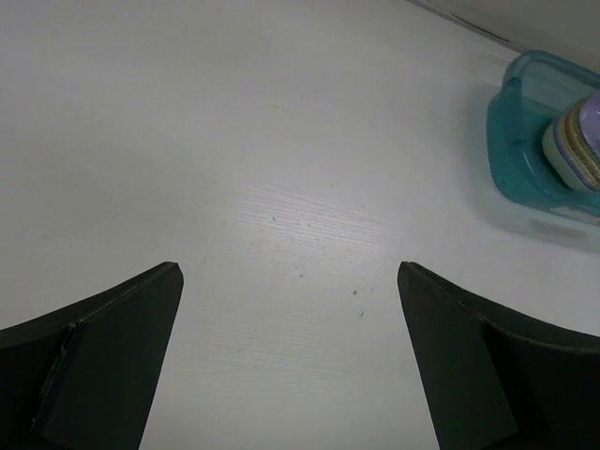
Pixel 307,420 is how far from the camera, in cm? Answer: About 38.5 centimetres
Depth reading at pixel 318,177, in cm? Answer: About 45.9 centimetres
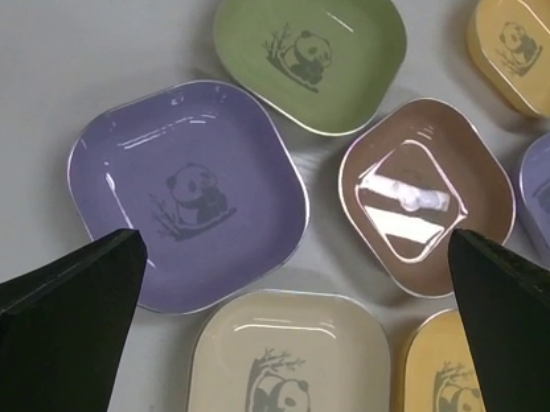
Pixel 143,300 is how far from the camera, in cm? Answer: About 34.1 centimetres
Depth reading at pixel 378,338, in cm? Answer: About 40.3 centimetres
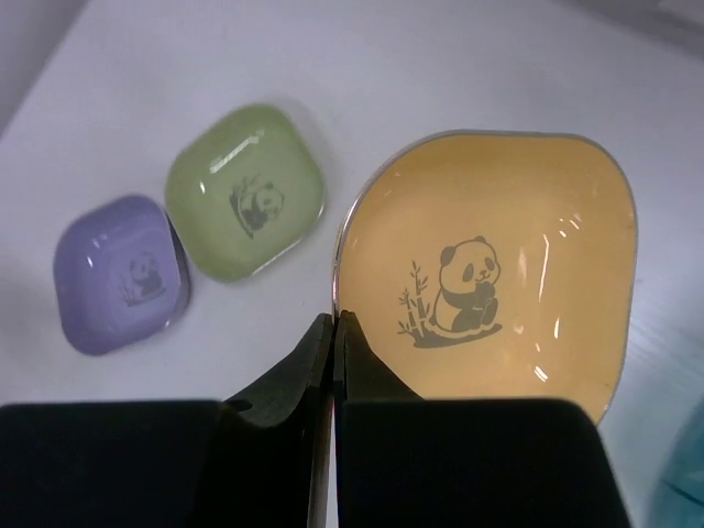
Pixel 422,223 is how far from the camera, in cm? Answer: About 17.0 centimetres
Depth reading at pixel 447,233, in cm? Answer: About 17.2 centimetres
